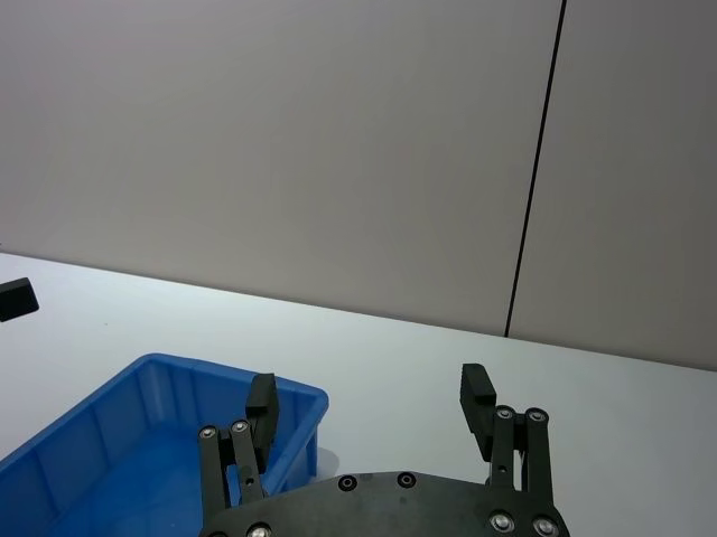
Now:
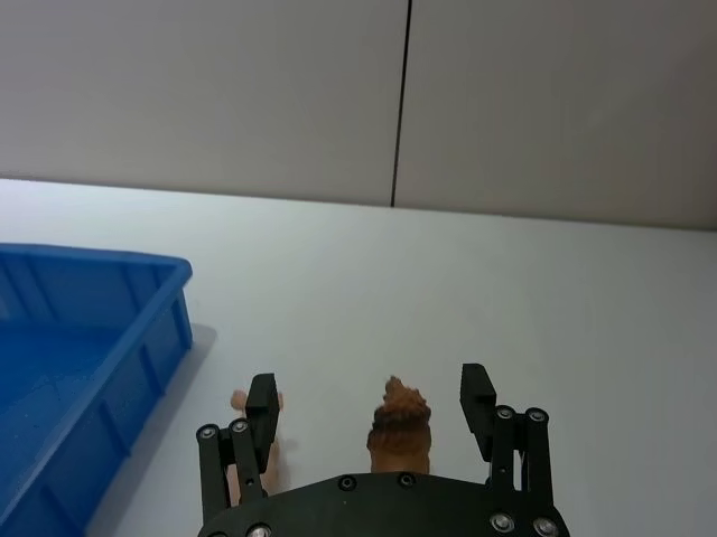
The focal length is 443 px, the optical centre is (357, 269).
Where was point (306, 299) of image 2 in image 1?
[424, 433]
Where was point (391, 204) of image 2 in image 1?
[505, 333]
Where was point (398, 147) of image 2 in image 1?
[516, 281]
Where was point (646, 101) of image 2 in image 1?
out of view
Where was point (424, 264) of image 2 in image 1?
[543, 406]
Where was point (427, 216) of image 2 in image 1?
[544, 351]
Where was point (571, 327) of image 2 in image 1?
out of view
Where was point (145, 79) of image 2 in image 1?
[291, 210]
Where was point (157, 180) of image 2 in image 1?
[286, 293]
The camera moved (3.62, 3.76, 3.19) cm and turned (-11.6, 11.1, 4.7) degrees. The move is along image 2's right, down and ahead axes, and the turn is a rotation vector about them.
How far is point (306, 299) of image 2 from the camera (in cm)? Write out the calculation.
Match in image 1: (424, 433)
Lens distortion: small
Without the rotation = (424, 433) rotated by (11.6, -11.1, -4.7) degrees = (345, 333)
Shift in x = 345 - 306 = 39 px
Pixels from centre = 345 - 357 = -12 px
Depth = (focal length · move right - pixels from centre · move ahead) / shift = (443 · 3.62 - (-12) · 3.19) / 39 = (1603.66 - (-38.28)) / 39 = 1641.94 / 39 = 42.1 cm
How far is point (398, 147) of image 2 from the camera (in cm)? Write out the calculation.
Match in image 1: (516, 281)
Lens distortion: small
Without the rotation = (516, 281) rotated by (11.6, -11.1, -4.7) degrees = (423, 183)
Shift in y = 183 - 147 = 36 px
Pixels from centre = 183 - 269 = -86 px
Depth = (focal length · move down - pixels from centre · move ahead) / shift = (443 · 3.76 - (-86) · 3.19) / 36 = (1665.68 - (-274.34)) / 36 = 1940.02 / 36 = 53.9 cm
